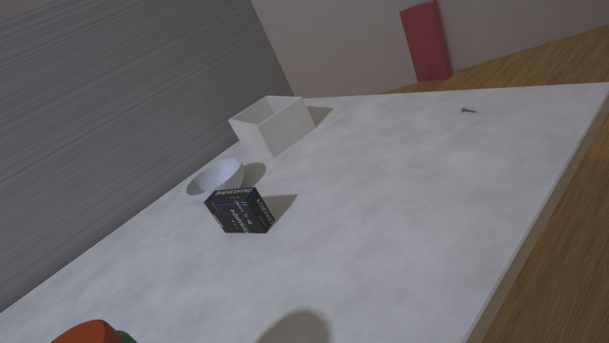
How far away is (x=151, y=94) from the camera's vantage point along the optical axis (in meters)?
0.786

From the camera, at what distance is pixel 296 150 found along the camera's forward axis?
0.704 m

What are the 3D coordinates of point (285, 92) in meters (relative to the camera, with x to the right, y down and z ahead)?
(-0.058, -0.239, 1.013)

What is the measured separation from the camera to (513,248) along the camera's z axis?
31.5cm

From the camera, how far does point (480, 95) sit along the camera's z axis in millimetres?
574

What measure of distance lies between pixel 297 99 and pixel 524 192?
47.6 cm

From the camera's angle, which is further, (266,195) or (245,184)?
(245,184)

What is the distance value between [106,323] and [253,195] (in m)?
0.280

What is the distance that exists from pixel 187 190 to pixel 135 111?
264 mm

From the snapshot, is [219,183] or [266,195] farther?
[219,183]

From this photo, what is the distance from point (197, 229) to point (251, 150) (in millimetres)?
269

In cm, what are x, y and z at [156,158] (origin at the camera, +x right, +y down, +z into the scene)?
(-35.8, -3.0, 81.2)

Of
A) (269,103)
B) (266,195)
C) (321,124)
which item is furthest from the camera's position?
(269,103)

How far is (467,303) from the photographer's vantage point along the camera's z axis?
29.0cm

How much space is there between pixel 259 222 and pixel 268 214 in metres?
0.024

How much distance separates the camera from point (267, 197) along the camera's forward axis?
0.593m

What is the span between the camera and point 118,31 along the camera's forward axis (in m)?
0.729

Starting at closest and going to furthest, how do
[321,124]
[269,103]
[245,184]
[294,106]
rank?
[245,184], [294,106], [321,124], [269,103]

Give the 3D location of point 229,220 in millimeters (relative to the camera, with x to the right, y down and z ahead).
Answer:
(-117, 77, 523)

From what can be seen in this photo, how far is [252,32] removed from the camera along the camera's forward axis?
0.922m

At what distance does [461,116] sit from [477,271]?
0.309 meters

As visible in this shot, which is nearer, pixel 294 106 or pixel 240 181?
pixel 240 181

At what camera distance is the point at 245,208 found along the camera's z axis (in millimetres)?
484
